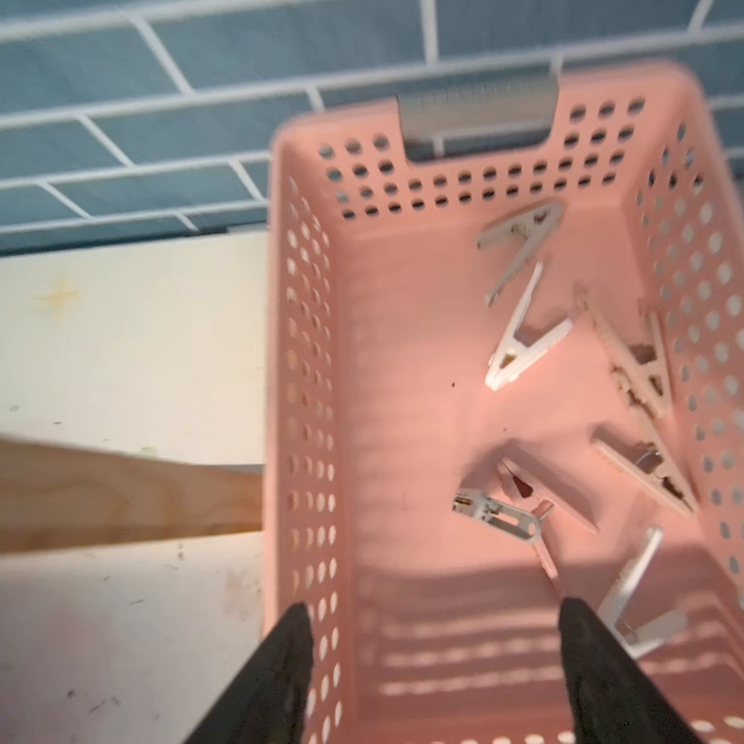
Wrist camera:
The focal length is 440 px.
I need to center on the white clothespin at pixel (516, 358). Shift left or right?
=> right
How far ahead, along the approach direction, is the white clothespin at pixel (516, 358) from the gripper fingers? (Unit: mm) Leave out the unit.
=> 168
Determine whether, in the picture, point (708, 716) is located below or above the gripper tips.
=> below
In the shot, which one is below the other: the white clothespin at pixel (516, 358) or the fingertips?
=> the fingertips
